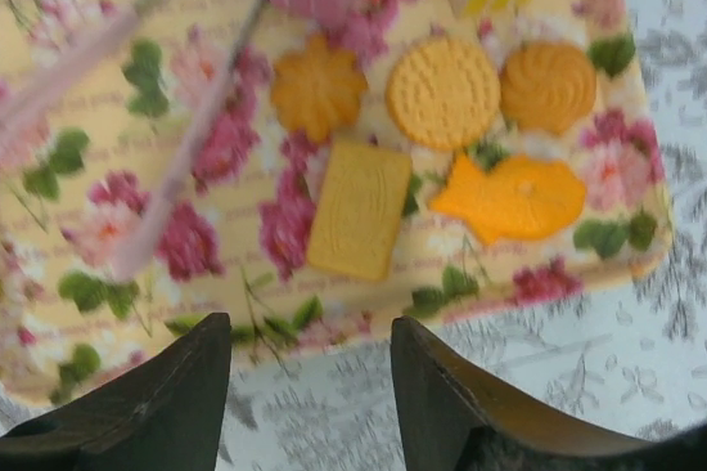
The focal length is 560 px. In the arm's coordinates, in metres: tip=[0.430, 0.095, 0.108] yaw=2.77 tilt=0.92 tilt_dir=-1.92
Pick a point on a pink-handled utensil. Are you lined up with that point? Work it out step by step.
Pink-handled utensil: at (135, 250)
Spot straight below the gripper: (319, 310)
Offset right in the image ≈ -0.081 m
Offset up in the image ≈ 0.027 m
Image right, in the arm's axes = (cos(yaw), sin(yaw)) = (cos(2.77), sin(2.77)) = (-0.932, 0.363)
Image up, in the arm's axes = (-sin(yaw), cos(yaw)) = (-0.363, -0.932)
Move = offset right × image right + offset up × image up = -0.081 × (-0.932, 0.363) + 0.027 × (-0.363, -0.932) = (0.066, -0.055) m
Goal = tip + move = (0.430, 0.095) + (0.066, -0.055) = (0.496, 0.040) m
Distance to move = √(0.066² + (-0.055)²) = 0.086 m
Lined up (within 0.02 m)? 0.086 ≥ 0.02, so no
